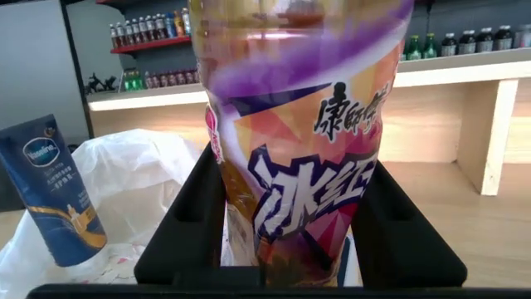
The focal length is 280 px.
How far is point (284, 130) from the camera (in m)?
0.068
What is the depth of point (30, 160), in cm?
27.7
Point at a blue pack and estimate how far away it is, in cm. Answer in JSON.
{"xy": [36, 157], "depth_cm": 28.4}
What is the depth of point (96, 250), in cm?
33.1
